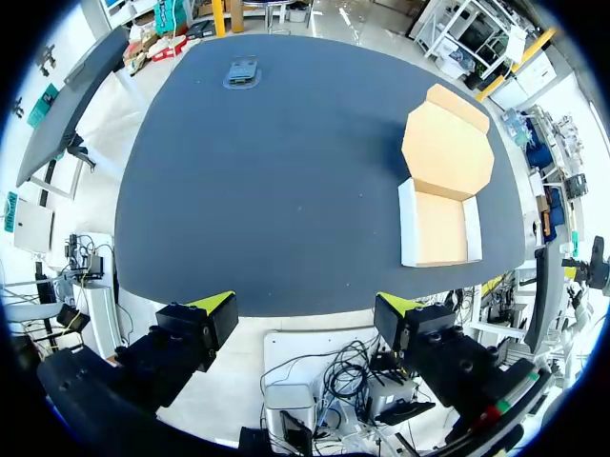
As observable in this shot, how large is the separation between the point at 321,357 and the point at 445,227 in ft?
2.895

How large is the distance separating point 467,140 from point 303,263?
0.376 meters

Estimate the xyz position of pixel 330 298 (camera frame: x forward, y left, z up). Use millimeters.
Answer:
(283, -35, -111)

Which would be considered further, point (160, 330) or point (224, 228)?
point (224, 228)

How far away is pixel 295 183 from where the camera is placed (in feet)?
1.009

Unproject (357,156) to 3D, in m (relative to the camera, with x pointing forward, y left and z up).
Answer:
(0.333, -0.090, 0.118)

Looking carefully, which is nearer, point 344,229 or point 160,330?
point 160,330

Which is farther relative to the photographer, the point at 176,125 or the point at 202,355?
the point at 176,125

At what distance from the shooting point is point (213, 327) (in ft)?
0.250

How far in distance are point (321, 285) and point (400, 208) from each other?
0.609ft

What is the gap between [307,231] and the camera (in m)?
0.296

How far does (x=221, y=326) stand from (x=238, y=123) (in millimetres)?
336

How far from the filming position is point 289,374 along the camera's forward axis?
82.1cm

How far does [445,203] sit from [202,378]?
55.97 inches

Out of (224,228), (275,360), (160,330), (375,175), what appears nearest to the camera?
(160,330)

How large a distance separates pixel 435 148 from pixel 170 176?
45.0 centimetres

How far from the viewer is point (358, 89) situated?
0.371 m

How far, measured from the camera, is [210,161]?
0.295 metres

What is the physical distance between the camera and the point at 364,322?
997 mm

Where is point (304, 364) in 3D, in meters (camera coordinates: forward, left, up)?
(0.844, 0.010, -0.717)

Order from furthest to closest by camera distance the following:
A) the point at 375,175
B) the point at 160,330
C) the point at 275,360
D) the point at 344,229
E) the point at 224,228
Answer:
the point at 275,360
the point at 375,175
the point at 344,229
the point at 224,228
the point at 160,330

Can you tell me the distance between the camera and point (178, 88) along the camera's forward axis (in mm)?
313

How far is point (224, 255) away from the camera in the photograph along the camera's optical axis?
0.896ft
